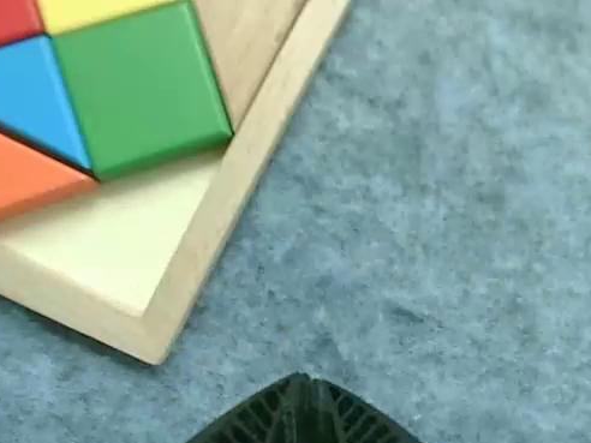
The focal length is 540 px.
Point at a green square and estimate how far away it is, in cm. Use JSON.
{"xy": [141, 81], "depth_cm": 13.4}
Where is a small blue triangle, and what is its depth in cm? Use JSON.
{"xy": [10, 84], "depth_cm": 13.2}
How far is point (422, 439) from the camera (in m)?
0.152
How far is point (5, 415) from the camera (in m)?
0.144
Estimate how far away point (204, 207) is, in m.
0.139
